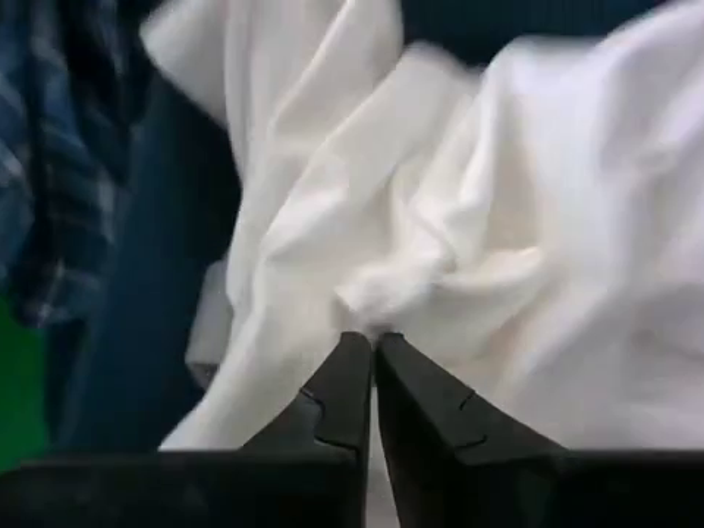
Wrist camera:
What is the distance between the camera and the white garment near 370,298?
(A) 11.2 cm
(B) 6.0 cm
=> (A) 11.2 cm
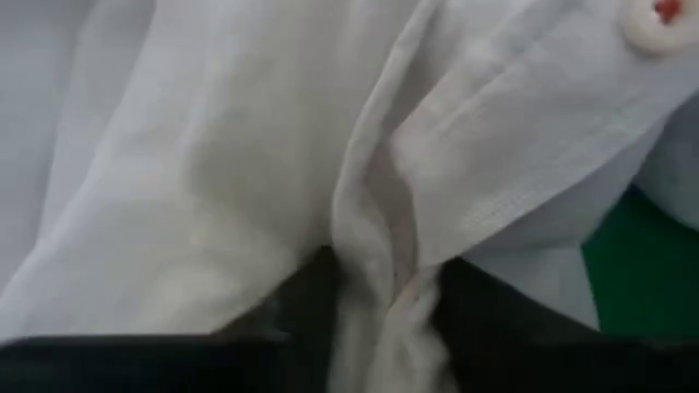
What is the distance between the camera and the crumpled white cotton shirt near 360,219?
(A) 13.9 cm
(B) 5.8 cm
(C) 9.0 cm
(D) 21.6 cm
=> (C) 9.0 cm
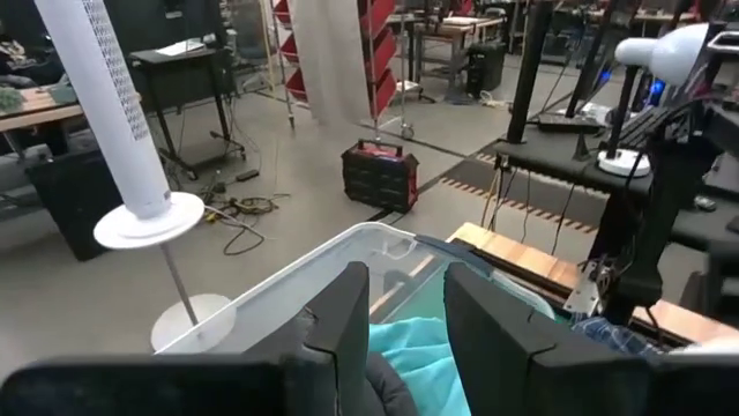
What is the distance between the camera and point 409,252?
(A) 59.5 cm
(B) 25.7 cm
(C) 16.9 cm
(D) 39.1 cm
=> (A) 59.5 cm
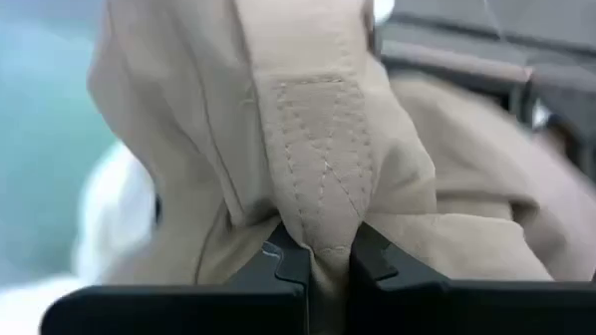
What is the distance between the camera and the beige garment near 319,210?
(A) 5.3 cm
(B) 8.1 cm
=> (B) 8.1 cm
